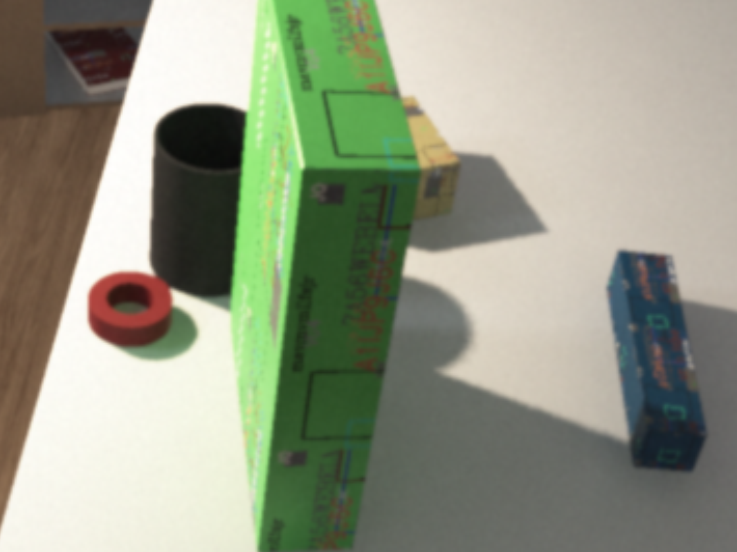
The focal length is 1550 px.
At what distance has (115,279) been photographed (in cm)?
107.3

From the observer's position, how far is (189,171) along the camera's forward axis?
1027 mm

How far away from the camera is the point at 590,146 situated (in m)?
1.297

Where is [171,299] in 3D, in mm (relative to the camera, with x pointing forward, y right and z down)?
(1064, -134, 17)

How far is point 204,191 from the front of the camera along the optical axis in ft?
3.398

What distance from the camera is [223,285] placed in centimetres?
109.4

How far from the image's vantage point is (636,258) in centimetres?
112.9

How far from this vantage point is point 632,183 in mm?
1265

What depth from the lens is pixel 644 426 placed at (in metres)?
1.005

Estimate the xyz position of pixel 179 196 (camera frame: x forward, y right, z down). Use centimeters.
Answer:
(104.4, -12.6, -5.3)

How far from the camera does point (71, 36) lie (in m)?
2.868
